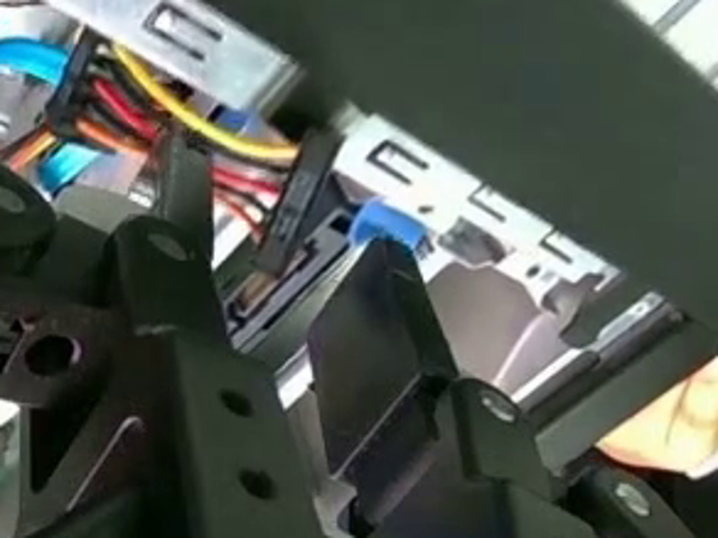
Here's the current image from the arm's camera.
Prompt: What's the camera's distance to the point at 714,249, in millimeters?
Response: 208

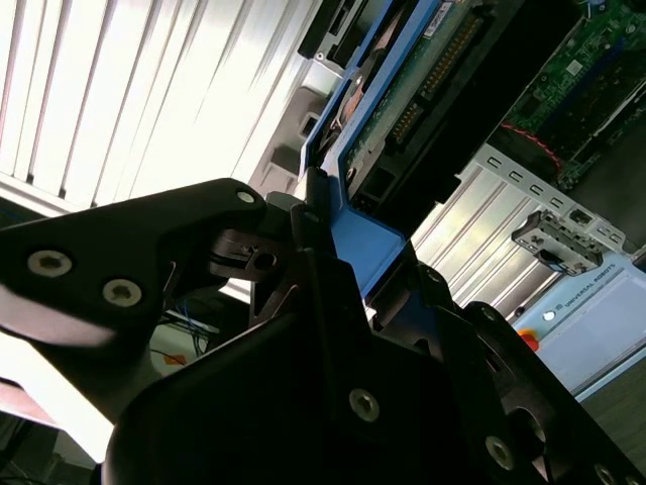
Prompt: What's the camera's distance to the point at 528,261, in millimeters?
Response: 553

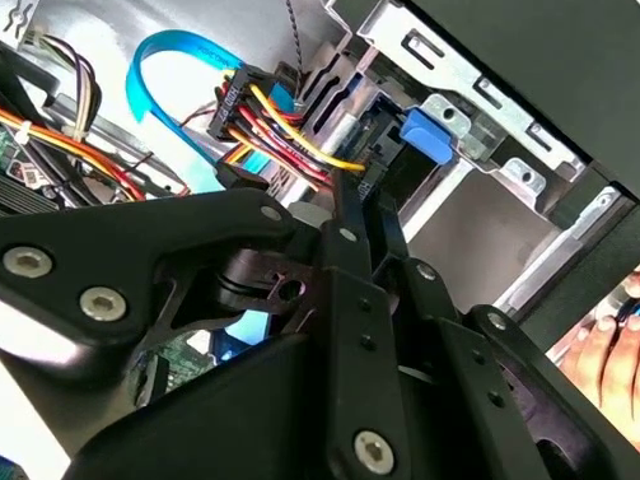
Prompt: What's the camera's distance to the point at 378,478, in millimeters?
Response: 62

